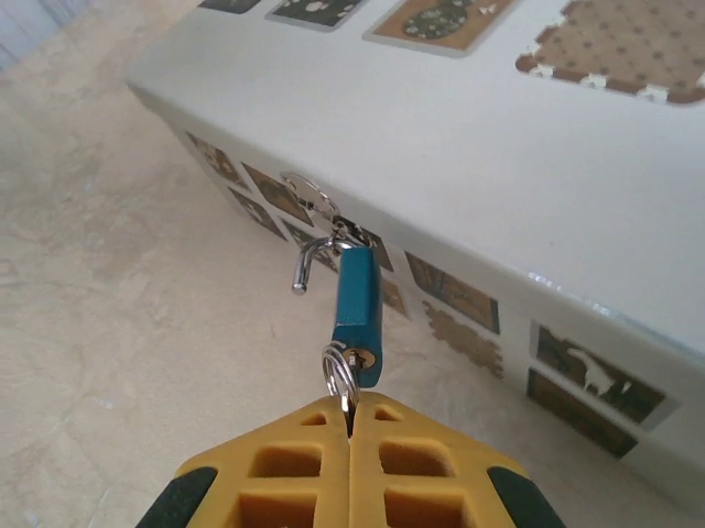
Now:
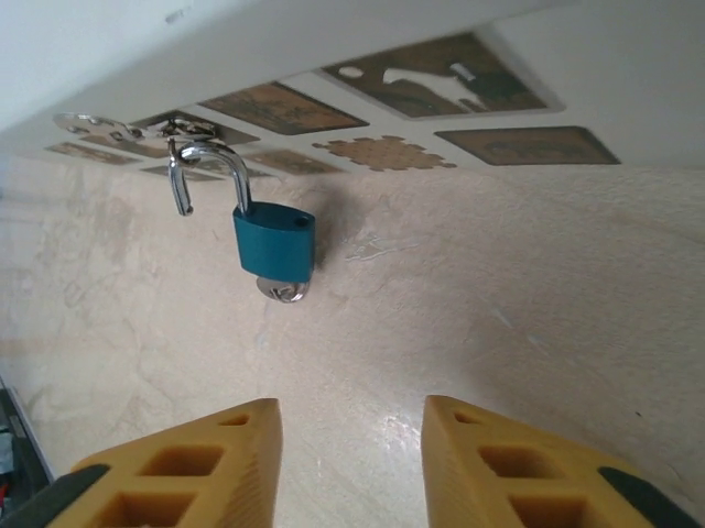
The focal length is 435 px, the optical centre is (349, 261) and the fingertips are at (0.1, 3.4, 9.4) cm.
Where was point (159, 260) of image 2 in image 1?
[172, 311]
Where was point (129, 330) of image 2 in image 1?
[76, 362]
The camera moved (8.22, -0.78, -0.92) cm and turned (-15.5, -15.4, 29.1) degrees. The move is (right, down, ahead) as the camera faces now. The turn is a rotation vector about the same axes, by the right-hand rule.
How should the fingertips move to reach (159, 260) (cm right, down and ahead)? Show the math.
Same point in image 1: (172, 311)
Lens distortion: small
Without the rotation = (172, 311) rotated by (15.5, 15.4, -29.1) degrees = (309, 244)
Disparity in x = 309 - 159 = 150 px
Pixels from centre = 309 - 349 = -40 px
Depth = (focal length · move right - pixels from centre · move ahead) / disparity = (435 · 8.22 - (-40) · (-0.92)) / 150 = (3575.7 - 36.8) / 150 = 3538.9 / 150 = 23.6 cm
Right of the camera = (x - centre x) · depth / focal length = (159 - 349) · 23.6 / 435 = -10.3 cm
Down from the camera = (y - centre y) · depth / focal length = (260 - 261) · 23.6 / 435 = -0.1 cm
From the fingertips = (right, down, depth) - fingertips = (-10.3, -0.1, 23.6) - (0.1, 3.4, 9.4) = (-10.4, -3.5, 14.2) cm
Would the fingertips close on that exact spot? no
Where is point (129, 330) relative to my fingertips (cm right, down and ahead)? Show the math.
Same point in image 1: (76, 362)
Lens distortion: small
Without the rotation = (76, 362) rotated by (15.5, 15.4, -29.1) degrees = (266, 317)
Disparity in x = 266 - 129 = 137 px
Pixels from centre = 266 - 349 = -83 px
Depth = (focal length · move right - pixels from centre · move ahead) / disparity = (435 · 8.22 - (-83) · (-0.92)) / 137 = (3575.7 - 76.36) / 137 = 3499.34 / 137 = 25.5 cm
Right of the camera = (x - centre x) · depth / focal length = (129 - 349) · 25.5 / 435 = -12.9 cm
Down from the camera = (y - centre y) · depth / focal length = (330 - 261) · 25.5 / 435 = 4.0 cm
From the fingertips = (right, down, depth) - fingertips = (-12.9, 4.0, 25.5) - (0.1, 3.4, 9.4) = (-13.0, 0.6, 16.1) cm
Would the fingertips close on that exact spot? no
